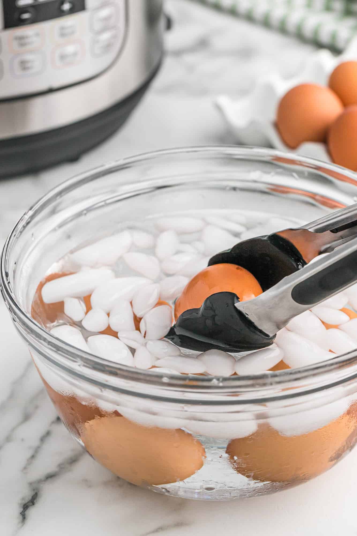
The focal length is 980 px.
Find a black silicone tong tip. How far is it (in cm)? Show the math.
Pixel: (217, 327)
Opposite edges: (175, 324), (274, 336)
Apparent span = √((274 − 175)² + (336 − 324)²) = 100 px
Real span ≈ 5.2 cm
Distance from the camera = focal length × real span / apparent span = 980 × 5.2 / 100 = 51.0 cm
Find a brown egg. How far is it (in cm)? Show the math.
Pixel: (143, 450)
Opposite edges: (81, 435), (202, 464)
Apparent span = √((202 − 81)² + (464 − 435)²) = 124 px
Real span ≈ 5.9 cm
Distance from the camera = focal length × real span / apparent span = 980 × 5.9 / 124 = 46.6 cm
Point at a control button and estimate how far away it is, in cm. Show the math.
Pixel: (27, 63)
Opposite edges: (11, 66), (43, 61)
Apparent span = √((43 − 11)² + (66 − 61)²) = 32 px
Real span ≈ 2.3 cm
Distance from the camera = focal length × real span / apparent span = 980 × 2.3 / 32 = 70.4 cm
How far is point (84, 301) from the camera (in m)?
0.569
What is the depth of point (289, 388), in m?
0.428
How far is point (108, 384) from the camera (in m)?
0.443
